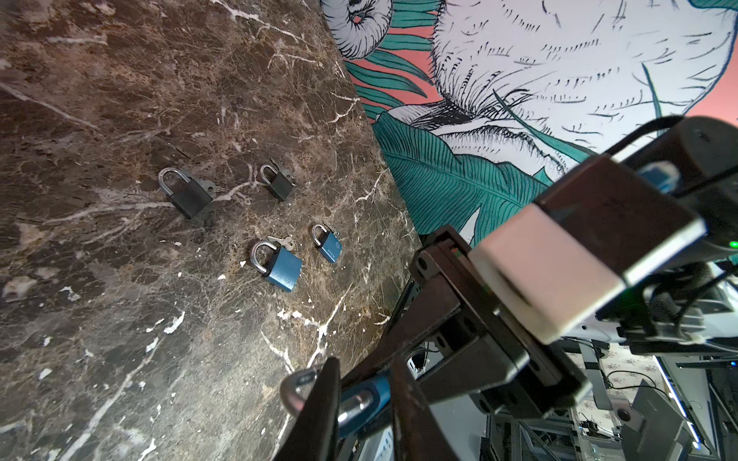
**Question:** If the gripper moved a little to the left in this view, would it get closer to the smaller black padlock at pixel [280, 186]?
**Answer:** yes

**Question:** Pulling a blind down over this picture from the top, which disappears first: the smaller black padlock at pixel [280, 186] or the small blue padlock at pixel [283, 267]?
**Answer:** the smaller black padlock

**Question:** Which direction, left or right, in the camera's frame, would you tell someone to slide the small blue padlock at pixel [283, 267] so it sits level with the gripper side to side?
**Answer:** right

